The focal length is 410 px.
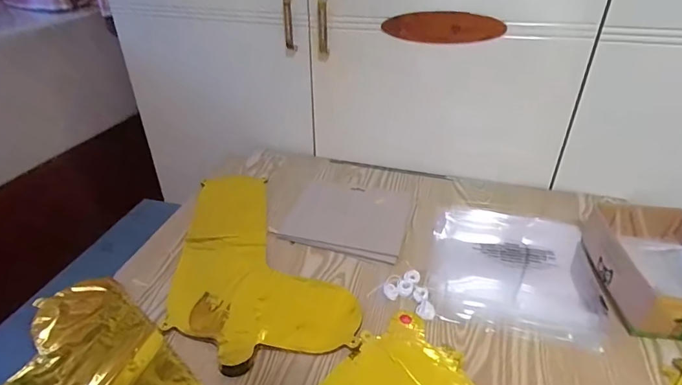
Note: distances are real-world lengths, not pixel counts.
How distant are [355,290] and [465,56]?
472 mm

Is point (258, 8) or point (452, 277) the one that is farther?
point (258, 8)

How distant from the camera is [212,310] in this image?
545mm

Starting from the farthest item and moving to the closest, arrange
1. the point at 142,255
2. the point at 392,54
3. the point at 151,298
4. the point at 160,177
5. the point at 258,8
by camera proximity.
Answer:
1. the point at 258,8
2. the point at 160,177
3. the point at 392,54
4. the point at 142,255
5. the point at 151,298

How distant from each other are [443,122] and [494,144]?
10.6 centimetres

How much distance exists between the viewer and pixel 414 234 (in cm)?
67.1

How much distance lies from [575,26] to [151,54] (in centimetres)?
99.2

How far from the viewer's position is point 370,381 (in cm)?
45.7

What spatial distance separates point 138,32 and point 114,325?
83.3 cm

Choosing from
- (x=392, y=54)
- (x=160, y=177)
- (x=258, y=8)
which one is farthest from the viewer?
(x=258, y=8)

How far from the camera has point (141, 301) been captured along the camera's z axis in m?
0.550

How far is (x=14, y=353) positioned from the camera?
541 mm

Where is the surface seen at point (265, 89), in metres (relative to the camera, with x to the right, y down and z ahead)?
(-0.279, -0.379, 1.512)

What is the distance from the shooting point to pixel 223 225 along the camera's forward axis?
0.666 m

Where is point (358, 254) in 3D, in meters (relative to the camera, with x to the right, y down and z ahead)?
(0.027, 0.094, 0.636)

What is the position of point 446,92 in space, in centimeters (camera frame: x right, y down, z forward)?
(20.3, -19.4, 80.5)

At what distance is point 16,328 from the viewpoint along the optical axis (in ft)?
1.774

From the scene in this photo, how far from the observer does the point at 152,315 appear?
0.532 meters

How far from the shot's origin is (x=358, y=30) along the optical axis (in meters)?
0.755

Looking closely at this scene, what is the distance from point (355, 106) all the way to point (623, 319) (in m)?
0.554

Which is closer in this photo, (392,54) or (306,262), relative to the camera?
(306,262)

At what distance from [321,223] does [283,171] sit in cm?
18.1

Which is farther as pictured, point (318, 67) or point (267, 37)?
point (267, 37)
